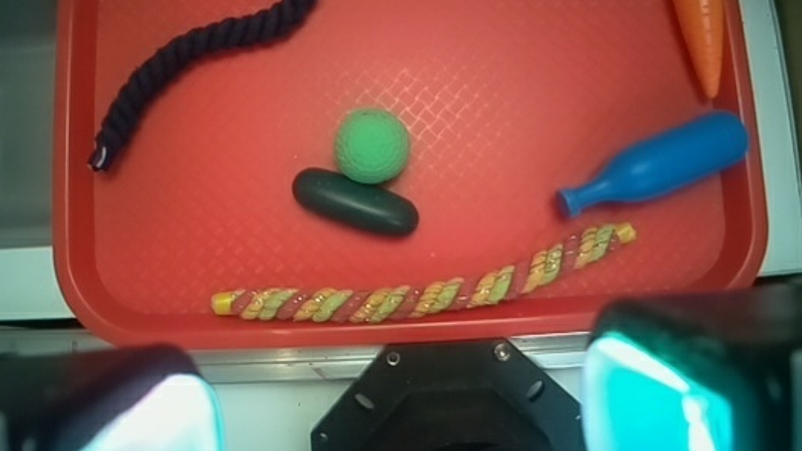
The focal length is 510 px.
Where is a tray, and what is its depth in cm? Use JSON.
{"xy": [495, 6], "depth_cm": 30.6}
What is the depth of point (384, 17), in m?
0.302
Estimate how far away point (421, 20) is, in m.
0.303
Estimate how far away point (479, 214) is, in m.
0.293
